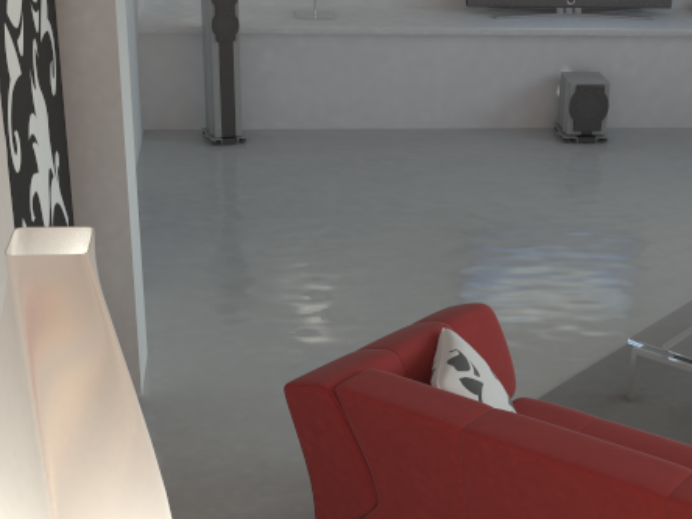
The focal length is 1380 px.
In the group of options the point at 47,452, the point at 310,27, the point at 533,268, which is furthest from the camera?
the point at 310,27

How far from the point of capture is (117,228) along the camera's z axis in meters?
5.14

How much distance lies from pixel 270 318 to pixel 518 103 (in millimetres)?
3408

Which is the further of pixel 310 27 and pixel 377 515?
pixel 310 27

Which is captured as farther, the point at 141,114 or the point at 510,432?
the point at 141,114

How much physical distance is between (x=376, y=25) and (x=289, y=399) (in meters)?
5.07

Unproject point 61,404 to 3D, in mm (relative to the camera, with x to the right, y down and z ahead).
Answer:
(-396, 203, 1948)

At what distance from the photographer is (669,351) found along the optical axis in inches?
202

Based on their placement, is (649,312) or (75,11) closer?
(75,11)

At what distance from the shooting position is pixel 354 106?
29.1 feet

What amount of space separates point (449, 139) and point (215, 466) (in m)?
4.25

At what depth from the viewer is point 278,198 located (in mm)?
7621

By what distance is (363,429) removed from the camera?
12.6 ft

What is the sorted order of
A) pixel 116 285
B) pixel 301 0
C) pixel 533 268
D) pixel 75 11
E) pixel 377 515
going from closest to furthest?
pixel 377 515, pixel 75 11, pixel 116 285, pixel 533 268, pixel 301 0

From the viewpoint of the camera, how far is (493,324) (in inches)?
178

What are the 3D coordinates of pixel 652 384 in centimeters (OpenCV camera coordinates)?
(124, 50, 550)

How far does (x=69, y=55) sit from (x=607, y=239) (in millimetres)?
3224

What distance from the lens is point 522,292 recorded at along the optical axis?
6422 millimetres

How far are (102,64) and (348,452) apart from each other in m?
1.78

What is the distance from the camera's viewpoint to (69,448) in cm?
196

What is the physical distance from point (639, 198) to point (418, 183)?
125cm

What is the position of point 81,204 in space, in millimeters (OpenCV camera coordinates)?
(-952, -192, 5103)

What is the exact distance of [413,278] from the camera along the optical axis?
657cm
